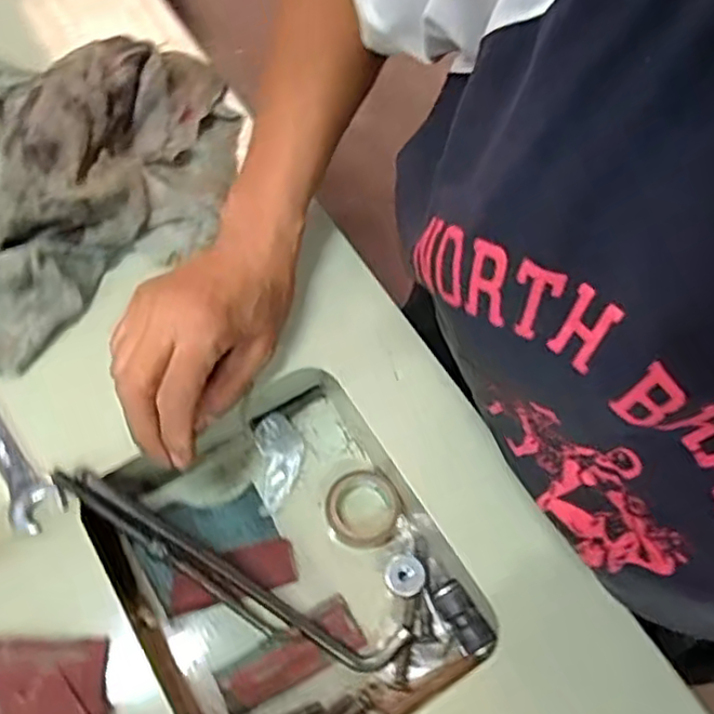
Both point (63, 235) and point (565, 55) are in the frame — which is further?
point (63, 235)

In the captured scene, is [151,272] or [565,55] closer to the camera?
[565,55]

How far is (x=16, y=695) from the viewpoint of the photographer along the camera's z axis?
32.9 centimetres

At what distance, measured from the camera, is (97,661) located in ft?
1.129

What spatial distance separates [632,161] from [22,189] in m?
0.334

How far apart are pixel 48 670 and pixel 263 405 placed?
0.638ft

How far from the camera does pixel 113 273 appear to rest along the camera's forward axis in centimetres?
44.3

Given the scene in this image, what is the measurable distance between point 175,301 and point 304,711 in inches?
9.15

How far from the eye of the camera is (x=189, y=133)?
1.610ft

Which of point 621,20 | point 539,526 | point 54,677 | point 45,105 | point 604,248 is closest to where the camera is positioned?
point 621,20

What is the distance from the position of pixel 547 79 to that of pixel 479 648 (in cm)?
29.6

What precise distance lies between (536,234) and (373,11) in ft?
0.620

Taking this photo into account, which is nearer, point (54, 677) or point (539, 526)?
point (54, 677)

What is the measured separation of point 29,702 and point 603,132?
339 millimetres

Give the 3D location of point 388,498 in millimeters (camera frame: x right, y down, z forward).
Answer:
(19, 85, 432)

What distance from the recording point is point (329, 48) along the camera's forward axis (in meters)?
0.412

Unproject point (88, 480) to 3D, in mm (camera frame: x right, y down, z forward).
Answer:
(-144, 66, 382)

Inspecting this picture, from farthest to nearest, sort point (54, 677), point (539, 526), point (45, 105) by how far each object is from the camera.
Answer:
point (45, 105) → point (539, 526) → point (54, 677)

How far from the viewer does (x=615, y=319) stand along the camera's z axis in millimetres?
254

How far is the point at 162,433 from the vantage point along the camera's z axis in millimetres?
373

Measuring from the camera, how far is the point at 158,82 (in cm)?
49.7

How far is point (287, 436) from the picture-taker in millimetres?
449

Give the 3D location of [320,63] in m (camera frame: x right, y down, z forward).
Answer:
(-0.021, -0.169, 0.412)
